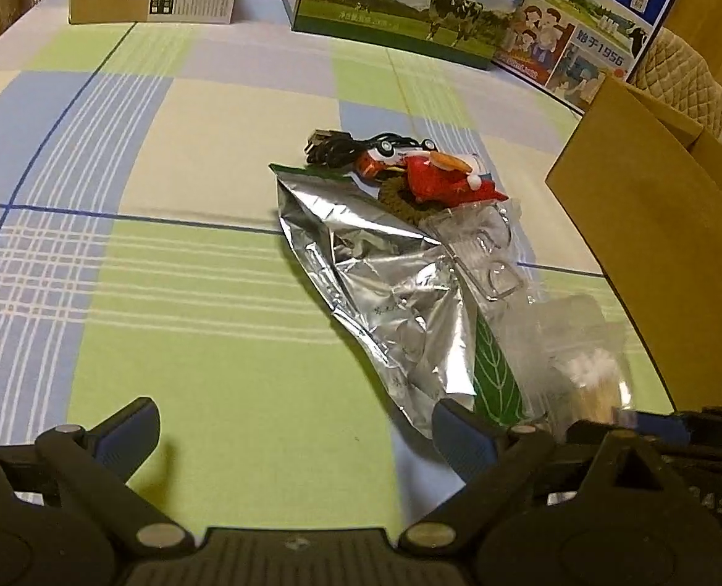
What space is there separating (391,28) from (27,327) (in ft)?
1.61

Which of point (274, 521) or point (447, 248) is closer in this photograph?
point (274, 521)

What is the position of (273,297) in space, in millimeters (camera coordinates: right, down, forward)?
(-45, 2, 235)

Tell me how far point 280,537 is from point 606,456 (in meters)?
0.07

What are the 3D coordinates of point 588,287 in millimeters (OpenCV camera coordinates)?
(182, -5, 335)

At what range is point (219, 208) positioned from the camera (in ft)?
0.86

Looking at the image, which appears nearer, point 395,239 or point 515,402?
point 515,402

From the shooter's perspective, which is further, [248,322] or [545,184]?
[545,184]

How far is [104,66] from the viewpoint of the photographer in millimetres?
318

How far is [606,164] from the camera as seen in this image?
339 mm

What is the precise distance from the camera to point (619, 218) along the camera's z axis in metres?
0.33

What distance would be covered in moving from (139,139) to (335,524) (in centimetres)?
26.7

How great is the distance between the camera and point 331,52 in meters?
0.44

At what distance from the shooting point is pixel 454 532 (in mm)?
63

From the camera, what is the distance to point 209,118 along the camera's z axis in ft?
1.02

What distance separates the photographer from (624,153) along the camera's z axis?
0.32 metres

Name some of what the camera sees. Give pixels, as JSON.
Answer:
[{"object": "swab bag", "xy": [587, 375]}]

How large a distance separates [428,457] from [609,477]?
14.1 centimetres
